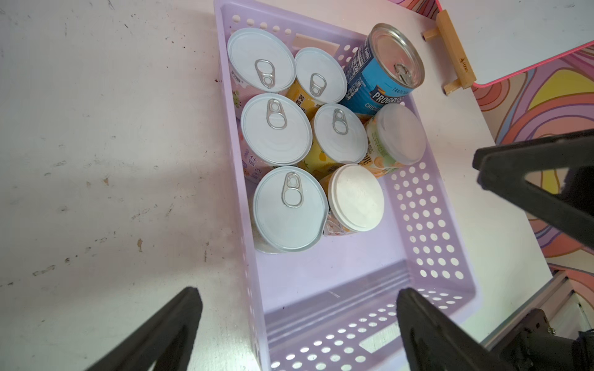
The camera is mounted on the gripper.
Prompt: So how far away from us is the shallow lavender perforated plastic basket at (431, 224) in this picture?
Response: 277mm.

Prompt: In this wrist-cam shot, is the shallow lavender perforated plastic basket at (431, 224) on the left or the right side of the fingers?
Response: Right.

